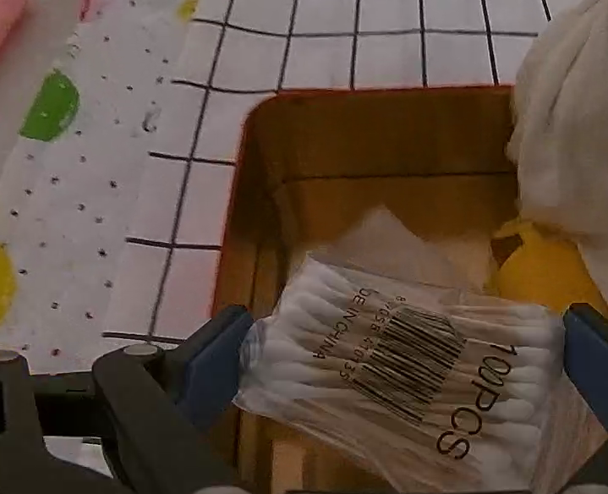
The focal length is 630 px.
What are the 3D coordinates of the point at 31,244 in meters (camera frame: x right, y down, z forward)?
(-0.135, 0.002, 0.294)

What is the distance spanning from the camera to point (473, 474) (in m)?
0.122

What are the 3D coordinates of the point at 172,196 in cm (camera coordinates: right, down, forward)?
(-6.2, -2.3, 29.5)

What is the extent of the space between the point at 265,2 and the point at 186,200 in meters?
0.146

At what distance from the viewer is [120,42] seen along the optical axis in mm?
371

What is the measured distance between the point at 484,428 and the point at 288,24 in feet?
0.948

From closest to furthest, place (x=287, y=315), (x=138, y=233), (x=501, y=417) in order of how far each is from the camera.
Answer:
(x=501, y=417), (x=287, y=315), (x=138, y=233)

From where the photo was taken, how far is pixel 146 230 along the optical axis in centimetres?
28.6

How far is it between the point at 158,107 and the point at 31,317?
0.135 m

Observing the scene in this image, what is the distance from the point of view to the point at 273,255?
25.8 cm

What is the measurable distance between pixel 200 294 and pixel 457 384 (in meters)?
0.152

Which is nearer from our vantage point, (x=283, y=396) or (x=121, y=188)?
(x=283, y=396)

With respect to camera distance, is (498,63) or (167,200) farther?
(498,63)

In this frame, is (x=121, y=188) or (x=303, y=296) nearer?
(x=303, y=296)

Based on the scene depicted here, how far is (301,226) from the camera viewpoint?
278 millimetres

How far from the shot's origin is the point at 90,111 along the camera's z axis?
341 mm

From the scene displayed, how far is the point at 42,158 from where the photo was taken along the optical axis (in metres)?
0.325

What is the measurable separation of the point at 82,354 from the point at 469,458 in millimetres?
187

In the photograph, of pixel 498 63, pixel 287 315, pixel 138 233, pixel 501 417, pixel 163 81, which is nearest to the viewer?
pixel 501 417

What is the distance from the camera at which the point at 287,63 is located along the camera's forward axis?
0.339 metres

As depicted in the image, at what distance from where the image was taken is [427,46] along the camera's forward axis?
33.3 cm

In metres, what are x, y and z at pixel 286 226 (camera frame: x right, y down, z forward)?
(-0.008, -0.009, 0.275)

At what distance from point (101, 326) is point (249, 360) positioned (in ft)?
0.480
